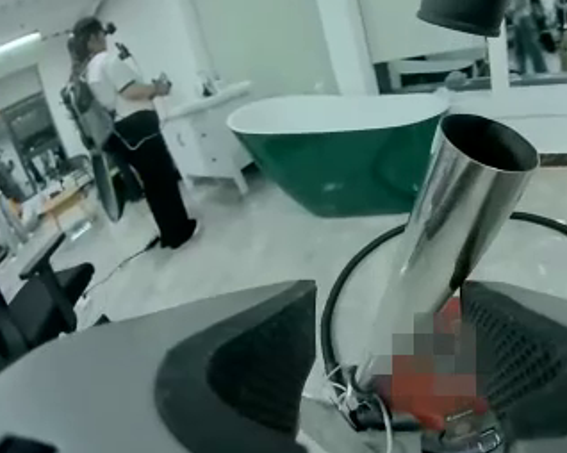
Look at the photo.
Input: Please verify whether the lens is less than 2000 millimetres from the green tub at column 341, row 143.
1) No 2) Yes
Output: 2
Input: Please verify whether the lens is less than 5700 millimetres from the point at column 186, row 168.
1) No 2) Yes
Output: 2
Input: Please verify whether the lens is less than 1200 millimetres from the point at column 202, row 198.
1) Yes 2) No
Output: 2
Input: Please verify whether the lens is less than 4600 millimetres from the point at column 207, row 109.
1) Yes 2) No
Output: 1
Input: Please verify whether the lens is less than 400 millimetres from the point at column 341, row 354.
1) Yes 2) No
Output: 2
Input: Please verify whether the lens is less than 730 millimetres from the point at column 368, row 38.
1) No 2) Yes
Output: 1
